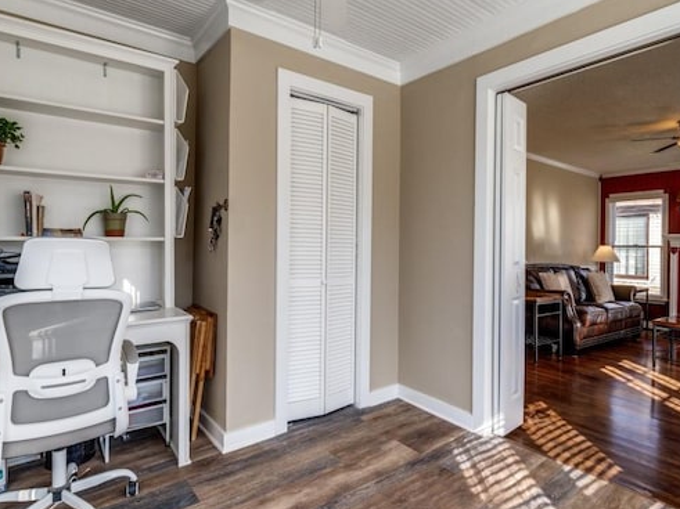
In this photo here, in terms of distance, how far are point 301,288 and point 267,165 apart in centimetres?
85

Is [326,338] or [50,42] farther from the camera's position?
[326,338]

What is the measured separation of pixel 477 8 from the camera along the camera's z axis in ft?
8.00

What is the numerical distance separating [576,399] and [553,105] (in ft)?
8.63

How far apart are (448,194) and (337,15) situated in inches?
56.4

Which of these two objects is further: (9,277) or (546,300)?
(546,300)

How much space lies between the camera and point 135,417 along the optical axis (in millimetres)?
2577

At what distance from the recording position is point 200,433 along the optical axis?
2.84 m

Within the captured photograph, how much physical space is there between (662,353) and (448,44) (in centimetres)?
439

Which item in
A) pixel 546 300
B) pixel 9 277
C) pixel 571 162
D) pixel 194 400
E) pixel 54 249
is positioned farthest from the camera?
pixel 571 162

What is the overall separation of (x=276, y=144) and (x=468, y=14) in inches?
56.3

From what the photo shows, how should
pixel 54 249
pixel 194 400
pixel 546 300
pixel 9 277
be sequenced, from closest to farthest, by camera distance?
1. pixel 54 249
2. pixel 9 277
3. pixel 194 400
4. pixel 546 300

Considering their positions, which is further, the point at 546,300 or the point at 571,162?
the point at 571,162

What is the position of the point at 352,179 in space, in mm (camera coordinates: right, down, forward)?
(101, -564, 3123)

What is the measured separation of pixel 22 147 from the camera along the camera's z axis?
2502 millimetres

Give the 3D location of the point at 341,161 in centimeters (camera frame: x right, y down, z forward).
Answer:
(2, -68, 305)

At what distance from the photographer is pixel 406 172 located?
326cm

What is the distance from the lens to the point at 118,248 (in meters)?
2.83

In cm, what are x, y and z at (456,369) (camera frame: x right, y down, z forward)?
(80, 79, 289)

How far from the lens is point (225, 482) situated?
7.45 ft

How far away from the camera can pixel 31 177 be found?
8.32 feet

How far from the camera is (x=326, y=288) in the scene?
3.03m

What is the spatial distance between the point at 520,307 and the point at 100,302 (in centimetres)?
246
